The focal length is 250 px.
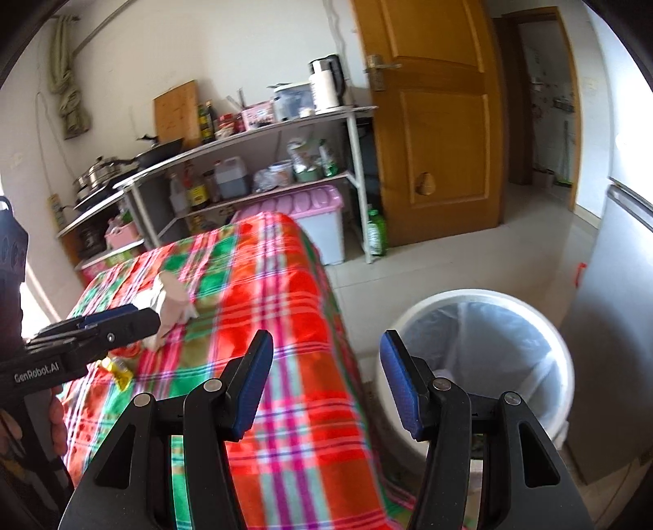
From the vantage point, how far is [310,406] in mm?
180

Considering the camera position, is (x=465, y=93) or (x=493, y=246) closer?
(x=465, y=93)

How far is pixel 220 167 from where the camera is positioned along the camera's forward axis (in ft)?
3.793

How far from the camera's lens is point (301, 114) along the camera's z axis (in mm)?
911

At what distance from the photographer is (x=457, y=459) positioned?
0.140ft

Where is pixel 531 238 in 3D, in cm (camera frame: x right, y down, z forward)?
(129.7, -22.2, 116.8)

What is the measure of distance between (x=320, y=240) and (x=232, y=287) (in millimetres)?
860

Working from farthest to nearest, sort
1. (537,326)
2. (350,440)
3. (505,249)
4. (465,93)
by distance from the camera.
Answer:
(505,249), (465,93), (537,326), (350,440)

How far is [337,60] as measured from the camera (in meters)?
0.650

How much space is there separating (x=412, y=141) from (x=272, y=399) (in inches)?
46.85

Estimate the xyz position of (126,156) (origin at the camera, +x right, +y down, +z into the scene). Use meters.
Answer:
(-1.276, -0.757, 1.097)

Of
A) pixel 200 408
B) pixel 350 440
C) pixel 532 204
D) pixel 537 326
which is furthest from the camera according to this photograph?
pixel 532 204

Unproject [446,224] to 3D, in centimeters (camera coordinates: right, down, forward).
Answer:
(67.4, -27.9, 126.3)

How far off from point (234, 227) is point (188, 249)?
0.372 feet

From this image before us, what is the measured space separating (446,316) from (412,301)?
68.8 centimetres

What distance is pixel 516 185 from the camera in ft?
6.327

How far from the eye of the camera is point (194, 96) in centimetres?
97.4

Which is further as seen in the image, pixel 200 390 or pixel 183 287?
pixel 183 287

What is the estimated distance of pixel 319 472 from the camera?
0.436 feet

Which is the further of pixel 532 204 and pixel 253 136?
pixel 532 204

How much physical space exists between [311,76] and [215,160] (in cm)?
71.6

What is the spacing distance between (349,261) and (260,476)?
117.6 cm

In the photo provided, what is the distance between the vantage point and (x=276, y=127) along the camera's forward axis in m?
0.865
